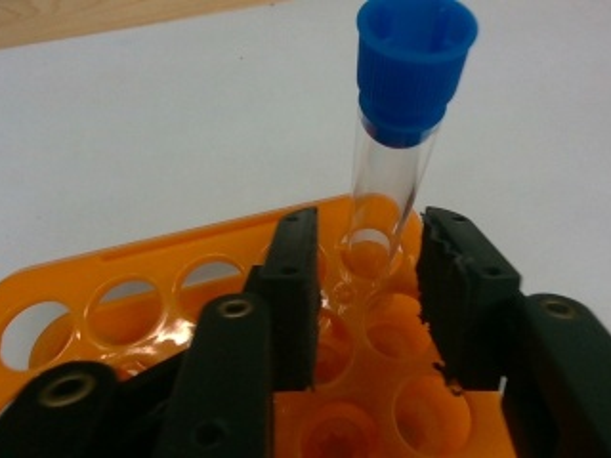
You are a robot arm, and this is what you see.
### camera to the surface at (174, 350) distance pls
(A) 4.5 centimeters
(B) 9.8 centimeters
(B) 9.8 centimeters

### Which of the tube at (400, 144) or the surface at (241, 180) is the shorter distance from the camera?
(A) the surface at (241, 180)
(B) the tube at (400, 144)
(B) the tube at (400, 144)

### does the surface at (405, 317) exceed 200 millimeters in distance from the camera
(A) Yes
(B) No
(B) No

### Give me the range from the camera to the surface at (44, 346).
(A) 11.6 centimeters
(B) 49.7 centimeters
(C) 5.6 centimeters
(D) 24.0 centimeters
(A) 11.6 centimeters

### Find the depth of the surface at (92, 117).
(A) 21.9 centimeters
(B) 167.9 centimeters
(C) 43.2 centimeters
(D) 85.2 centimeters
(A) 21.9 centimeters

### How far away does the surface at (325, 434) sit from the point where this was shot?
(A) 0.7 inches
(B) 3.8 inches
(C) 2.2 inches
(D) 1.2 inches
(B) 3.8 inches

